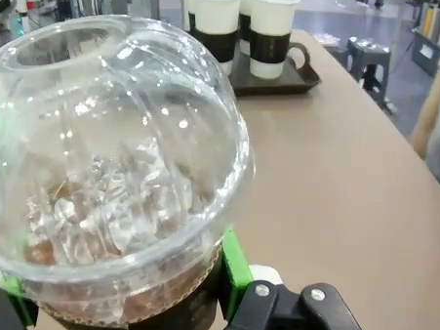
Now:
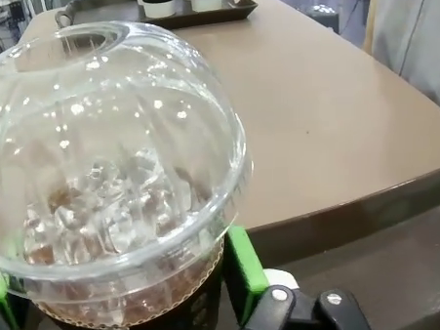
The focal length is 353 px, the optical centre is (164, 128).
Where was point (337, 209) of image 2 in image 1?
out of view
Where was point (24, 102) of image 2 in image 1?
moved
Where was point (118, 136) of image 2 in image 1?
moved
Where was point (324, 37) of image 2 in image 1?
[385, 136]
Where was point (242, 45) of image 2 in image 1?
[299, 138]
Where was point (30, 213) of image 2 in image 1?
moved
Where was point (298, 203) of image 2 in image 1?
out of view
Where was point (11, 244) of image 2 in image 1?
on the gripper
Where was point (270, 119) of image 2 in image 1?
[315, 261]
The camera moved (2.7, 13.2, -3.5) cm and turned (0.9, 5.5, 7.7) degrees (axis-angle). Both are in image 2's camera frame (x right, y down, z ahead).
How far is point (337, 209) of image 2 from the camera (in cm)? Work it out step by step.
In image 1: out of view, so can't triangulate
Depth by eye ≈ 22.1 cm
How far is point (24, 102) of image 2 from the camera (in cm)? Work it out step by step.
In image 1: it moved, so can't triangulate
Depth by eye ≈ 9.5 cm
